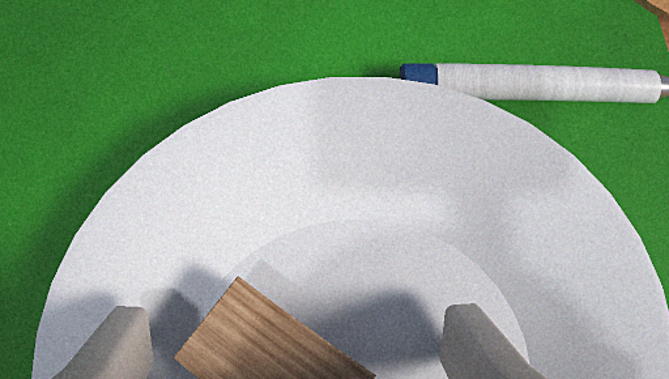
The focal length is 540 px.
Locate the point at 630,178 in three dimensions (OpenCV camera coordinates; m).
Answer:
(0.092, -0.002, 0.151)

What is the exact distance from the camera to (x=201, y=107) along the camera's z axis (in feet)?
0.541

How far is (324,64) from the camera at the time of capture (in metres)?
0.169

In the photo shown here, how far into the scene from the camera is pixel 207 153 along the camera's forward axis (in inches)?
5.54

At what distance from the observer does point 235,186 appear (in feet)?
0.466

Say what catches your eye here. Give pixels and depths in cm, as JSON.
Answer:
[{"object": "plate", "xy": [367, 273], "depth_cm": 14.0}, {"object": "marker", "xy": [548, 82], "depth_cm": 15.2}, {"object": "block", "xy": [275, 369], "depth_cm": 11.4}]

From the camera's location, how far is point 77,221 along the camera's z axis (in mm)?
152

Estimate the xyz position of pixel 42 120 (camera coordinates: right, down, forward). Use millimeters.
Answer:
(-101, -23, 166)

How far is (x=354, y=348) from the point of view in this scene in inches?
5.24

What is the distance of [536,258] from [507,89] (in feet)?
0.169

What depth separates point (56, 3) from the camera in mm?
187

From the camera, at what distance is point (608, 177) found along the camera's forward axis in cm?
15.1
